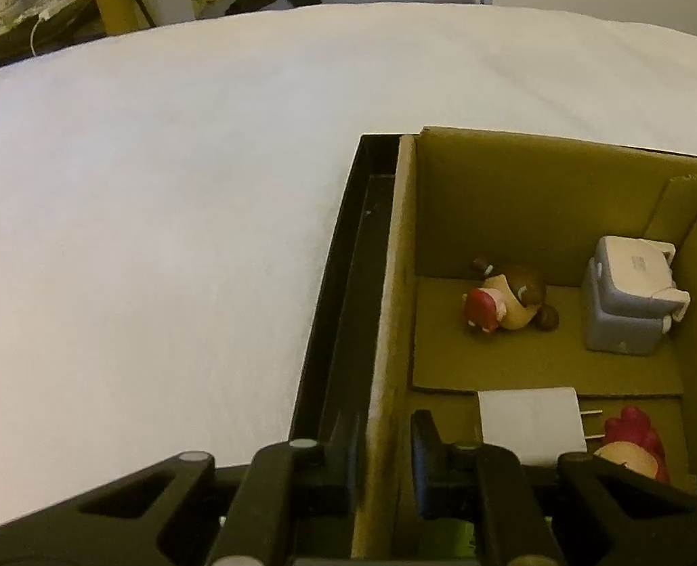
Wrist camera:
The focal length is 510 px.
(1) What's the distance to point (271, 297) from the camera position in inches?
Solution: Judging by eye, point (271, 297) is 11.4 in from the camera.
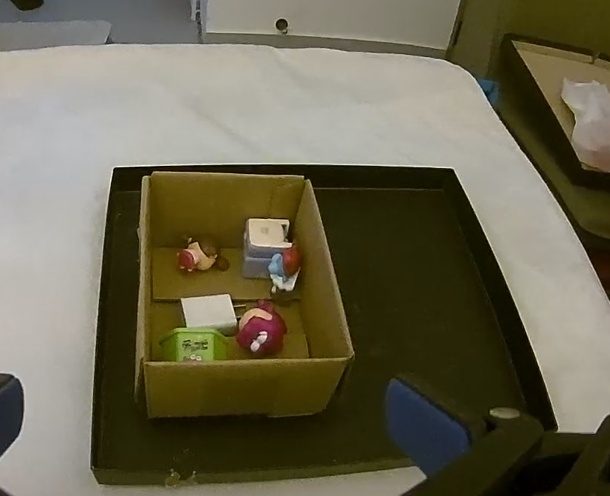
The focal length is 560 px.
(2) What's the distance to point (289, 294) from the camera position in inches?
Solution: Judging by eye, point (289, 294) is 20.4 in from the camera.
